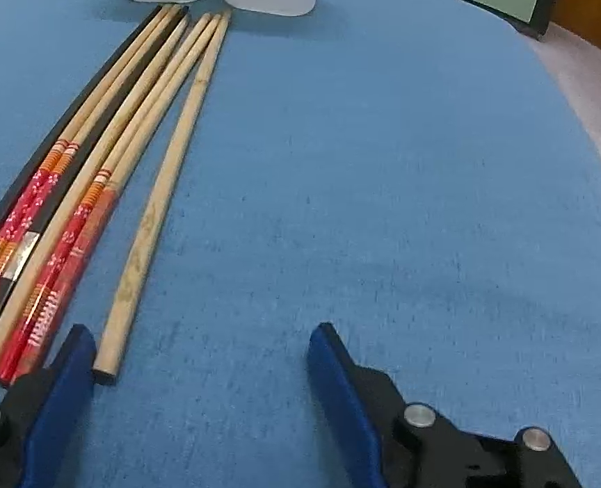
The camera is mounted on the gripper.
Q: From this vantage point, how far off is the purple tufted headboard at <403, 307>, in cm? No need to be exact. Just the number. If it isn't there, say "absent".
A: absent
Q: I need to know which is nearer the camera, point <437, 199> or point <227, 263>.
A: point <227, 263>
